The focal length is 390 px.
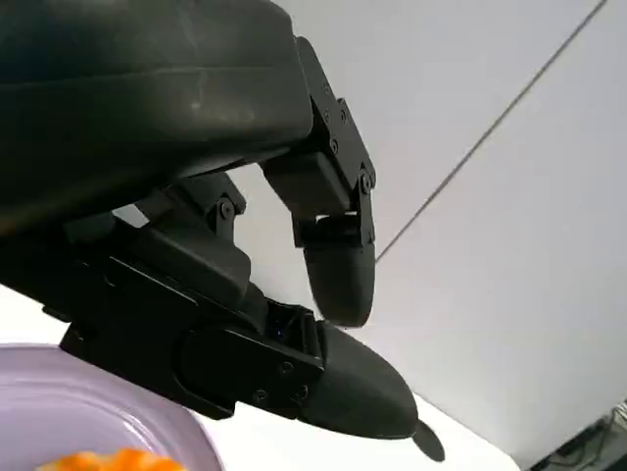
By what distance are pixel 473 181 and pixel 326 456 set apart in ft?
0.967

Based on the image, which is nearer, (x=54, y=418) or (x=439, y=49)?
(x=54, y=418)

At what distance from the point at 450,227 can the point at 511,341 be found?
16.6cm

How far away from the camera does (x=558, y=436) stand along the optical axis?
491mm

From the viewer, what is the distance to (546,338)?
0.438 metres

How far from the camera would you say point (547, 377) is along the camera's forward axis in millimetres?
460

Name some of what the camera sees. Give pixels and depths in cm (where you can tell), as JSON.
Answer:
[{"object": "plate", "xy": [59, 411], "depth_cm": 23.7}, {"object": "bread", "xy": [109, 458]}]

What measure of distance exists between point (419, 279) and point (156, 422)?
295 mm

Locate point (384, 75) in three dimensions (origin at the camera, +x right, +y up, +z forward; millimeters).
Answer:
(61, 151, 357)

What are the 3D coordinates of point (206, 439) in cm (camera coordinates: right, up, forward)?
(-8.0, -14.3, 27.1)

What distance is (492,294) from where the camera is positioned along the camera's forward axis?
0.429 metres

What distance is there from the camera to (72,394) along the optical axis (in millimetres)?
248

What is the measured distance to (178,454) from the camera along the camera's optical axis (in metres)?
0.260

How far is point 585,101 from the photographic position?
1.112ft

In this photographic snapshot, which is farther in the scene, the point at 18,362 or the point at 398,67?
the point at 398,67

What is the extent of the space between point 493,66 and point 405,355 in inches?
13.27

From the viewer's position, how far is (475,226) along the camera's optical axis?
40.1 cm

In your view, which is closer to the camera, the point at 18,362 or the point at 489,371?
the point at 18,362
